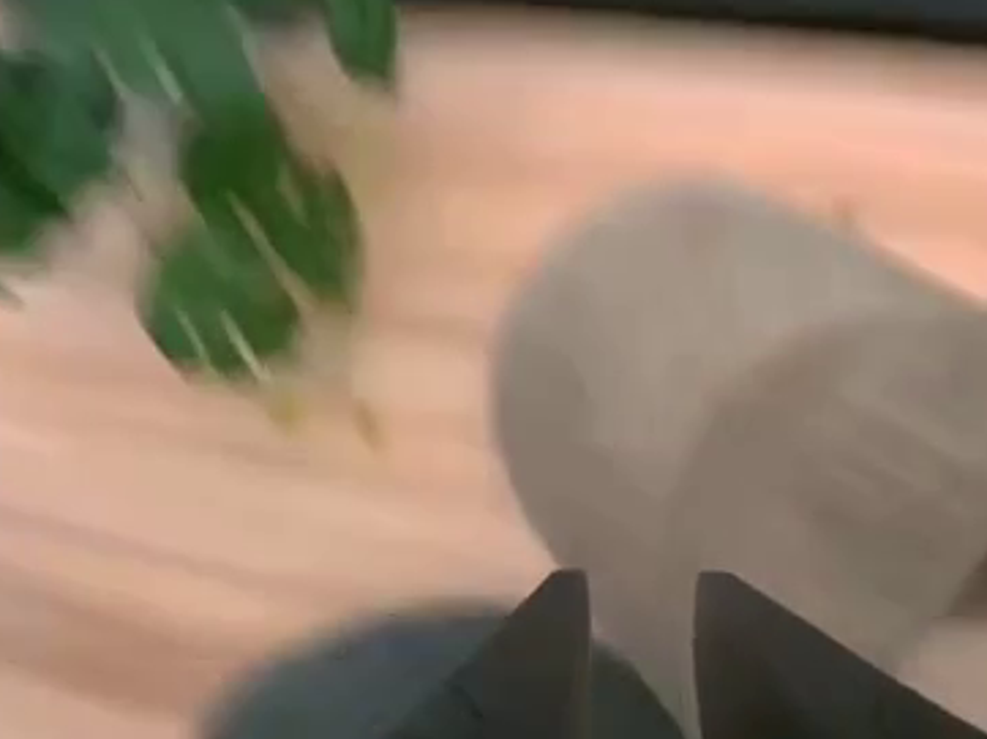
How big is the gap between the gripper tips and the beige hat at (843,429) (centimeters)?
10.9 cm.
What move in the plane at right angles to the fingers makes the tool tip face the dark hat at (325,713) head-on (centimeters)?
Left: 7.6 cm, down: 9.6 cm.
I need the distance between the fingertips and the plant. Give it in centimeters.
22.3 cm.
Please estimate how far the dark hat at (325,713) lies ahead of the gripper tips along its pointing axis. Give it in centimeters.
10.8 cm.
